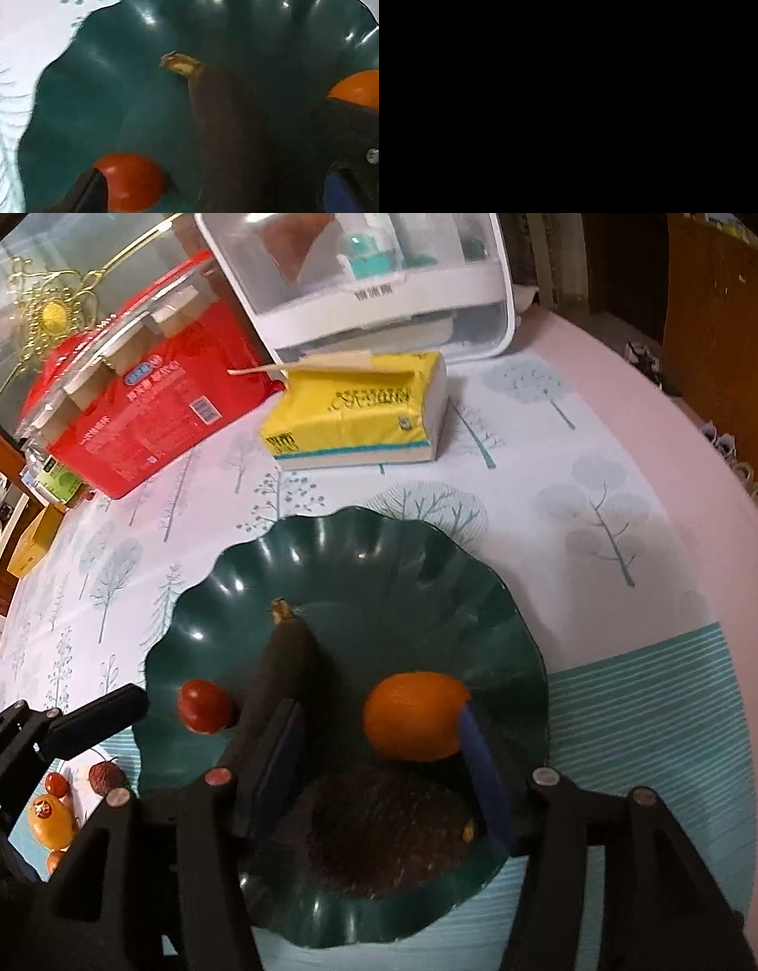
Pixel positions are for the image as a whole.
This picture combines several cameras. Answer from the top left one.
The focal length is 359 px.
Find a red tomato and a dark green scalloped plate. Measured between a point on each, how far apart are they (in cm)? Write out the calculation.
Red tomato: at (133, 182), depth ≈ 16.1 cm
Dark green scalloped plate: at (272, 14), depth ≈ 22.3 cm
Offset in the image plane ≈ 11.8 cm
Depth offset = 22.3 - 16.1 = 6.2 cm
Total distance = √(offset in the image plane² + depth offset²) = √(11.8² + 6.2²) = 13.3 cm
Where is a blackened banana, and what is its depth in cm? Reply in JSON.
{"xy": [220, 200], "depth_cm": 15.0}
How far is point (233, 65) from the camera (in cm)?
21.6
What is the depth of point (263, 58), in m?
0.22
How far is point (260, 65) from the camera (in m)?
0.21
